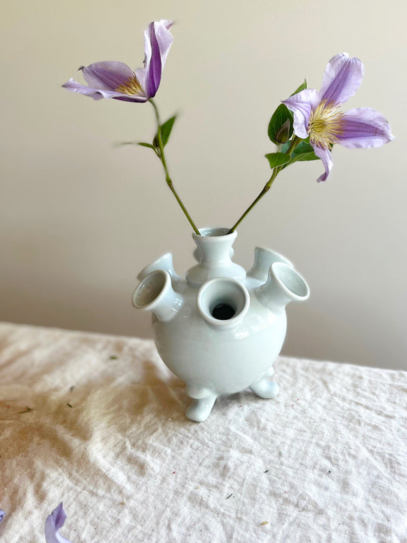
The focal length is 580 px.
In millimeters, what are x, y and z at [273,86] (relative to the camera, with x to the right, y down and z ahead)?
(124, -327, 1021)

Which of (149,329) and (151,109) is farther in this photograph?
(149,329)

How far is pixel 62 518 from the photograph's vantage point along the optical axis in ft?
1.71

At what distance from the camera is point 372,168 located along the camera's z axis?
3.40 ft

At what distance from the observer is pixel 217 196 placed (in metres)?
1.12

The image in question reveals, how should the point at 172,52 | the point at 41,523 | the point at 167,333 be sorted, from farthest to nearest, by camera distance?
the point at 172,52 > the point at 167,333 > the point at 41,523

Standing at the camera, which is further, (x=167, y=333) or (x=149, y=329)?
(x=149, y=329)

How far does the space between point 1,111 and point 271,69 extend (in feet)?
1.84

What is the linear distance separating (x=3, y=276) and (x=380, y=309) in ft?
2.74

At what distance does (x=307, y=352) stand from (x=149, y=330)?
0.35 m

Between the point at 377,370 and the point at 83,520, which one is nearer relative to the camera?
the point at 83,520

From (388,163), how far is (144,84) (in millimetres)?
540

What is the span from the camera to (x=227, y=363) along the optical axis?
0.72 metres

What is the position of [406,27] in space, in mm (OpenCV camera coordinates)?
(332, -399, 939)

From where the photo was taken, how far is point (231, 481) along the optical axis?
660mm

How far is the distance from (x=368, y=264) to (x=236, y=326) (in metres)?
0.49

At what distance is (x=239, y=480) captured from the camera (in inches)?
26.0

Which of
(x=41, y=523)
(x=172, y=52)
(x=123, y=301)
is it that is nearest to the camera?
(x=41, y=523)

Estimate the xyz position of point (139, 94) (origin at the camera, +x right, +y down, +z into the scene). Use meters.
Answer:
(-0.08, -0.21, 0.68)

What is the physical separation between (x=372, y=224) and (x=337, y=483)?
22.0 inches

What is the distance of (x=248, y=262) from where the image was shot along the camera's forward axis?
1.15m

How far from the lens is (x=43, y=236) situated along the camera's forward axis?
1.27 metres

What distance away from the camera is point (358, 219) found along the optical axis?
1075 millimetres
